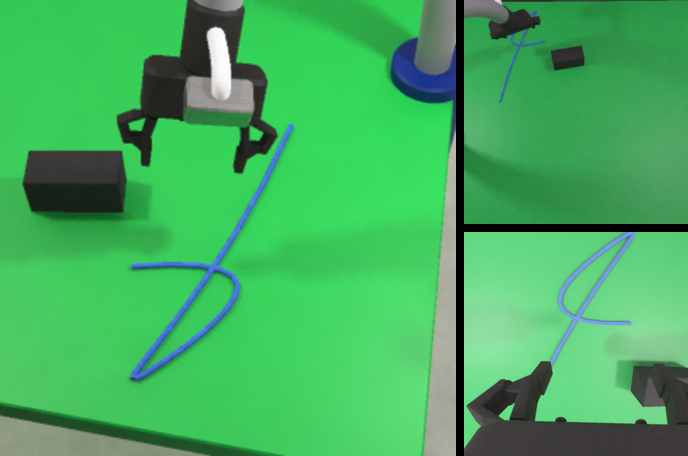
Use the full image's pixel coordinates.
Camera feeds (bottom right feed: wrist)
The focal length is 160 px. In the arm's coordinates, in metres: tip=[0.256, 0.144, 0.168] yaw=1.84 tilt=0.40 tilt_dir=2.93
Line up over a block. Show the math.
Block: at (648, 389)
Going straight down, the gripper lands at: (586, 342)
Gap right in the picture ≈ 0.078 m
Gap up in the picture ≈ -0.057 m
Picture right, in the arm's axes = (cos(yaw), sin(yaw)) = (cos(1.84), sin(1.84)) = (-0.266, 0.964)
Picture up, in the arm's axes = (-sin(yaw), cos(yaw)) = (-0.964, -0.266)
Move = gap right · picture right + gap up · picture up = 0.078 · (-0.266, 0.964) + (-0.057) · (-0.964, -0.266) = (0.034, 0.090) m
New position = tip + move = (0.256, 0.144) + (0.034, 0.090) = (0.290, 0.234) m
Distance to move = √(0.034² + 0.090²) = 0.096 m
Lined up before moving (within 0.02 m)? 0.096 ≥ 0.02, so no
